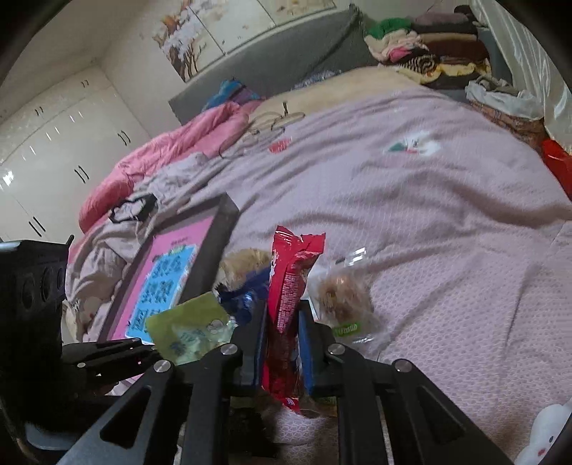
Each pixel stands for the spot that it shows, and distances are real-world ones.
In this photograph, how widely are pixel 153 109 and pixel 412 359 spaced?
125.45 inches

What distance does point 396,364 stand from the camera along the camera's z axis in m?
0.065

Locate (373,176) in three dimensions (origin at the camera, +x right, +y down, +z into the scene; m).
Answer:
(0.098, -0.079, 0.215)

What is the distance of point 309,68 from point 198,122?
1.214 meters

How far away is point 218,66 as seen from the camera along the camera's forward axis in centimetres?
151.0

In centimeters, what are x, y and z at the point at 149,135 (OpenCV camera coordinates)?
(-186.3, -159.1, 231.6)

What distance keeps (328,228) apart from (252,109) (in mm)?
1731

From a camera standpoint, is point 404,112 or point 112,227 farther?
point 112,227

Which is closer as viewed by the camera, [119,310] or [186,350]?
[186,350]

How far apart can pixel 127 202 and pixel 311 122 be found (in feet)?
1.907

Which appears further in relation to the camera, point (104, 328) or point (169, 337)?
point (104, 328)

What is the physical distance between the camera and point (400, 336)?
0.122 metres

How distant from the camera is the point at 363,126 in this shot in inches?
13.33

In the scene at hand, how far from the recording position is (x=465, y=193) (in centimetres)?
14.5

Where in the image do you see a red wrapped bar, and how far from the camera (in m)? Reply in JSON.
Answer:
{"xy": [289, 282], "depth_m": 0.108}

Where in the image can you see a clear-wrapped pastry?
(343,297)

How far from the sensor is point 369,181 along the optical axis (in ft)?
0.690

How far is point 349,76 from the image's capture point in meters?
1.006

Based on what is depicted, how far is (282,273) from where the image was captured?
0.357 feet
